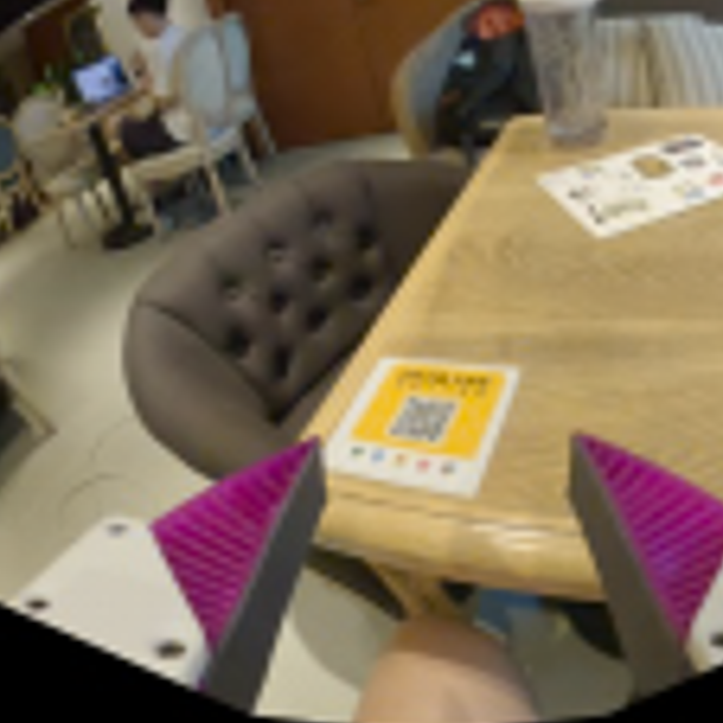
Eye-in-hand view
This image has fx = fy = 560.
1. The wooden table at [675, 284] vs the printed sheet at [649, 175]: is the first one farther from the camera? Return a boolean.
false
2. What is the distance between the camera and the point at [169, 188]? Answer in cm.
Approximately 282.0 cm.
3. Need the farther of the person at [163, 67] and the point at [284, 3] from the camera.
The point at [284, 3] is deeper.
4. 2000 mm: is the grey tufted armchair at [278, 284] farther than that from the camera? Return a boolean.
false
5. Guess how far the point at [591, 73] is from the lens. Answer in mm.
Roughly 525 mm from the viewpoint.
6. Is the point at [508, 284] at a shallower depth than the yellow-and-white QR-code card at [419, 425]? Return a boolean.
false
